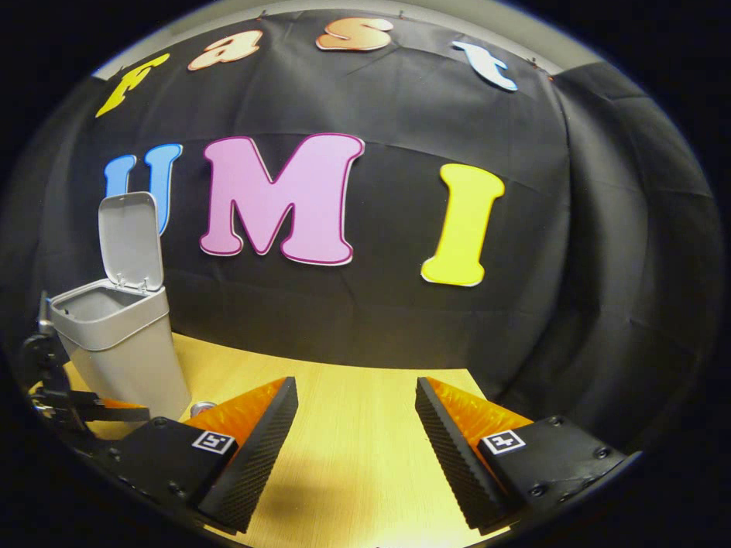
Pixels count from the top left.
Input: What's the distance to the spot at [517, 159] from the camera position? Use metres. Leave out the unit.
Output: 0.521
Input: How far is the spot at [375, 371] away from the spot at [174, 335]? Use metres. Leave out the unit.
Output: 0.624
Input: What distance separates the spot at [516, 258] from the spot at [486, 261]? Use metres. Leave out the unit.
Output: 0.107
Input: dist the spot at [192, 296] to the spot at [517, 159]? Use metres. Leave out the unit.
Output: 0.986
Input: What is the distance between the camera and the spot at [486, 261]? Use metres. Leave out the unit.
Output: 0.566
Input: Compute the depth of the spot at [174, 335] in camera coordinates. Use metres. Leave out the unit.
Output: 0.571
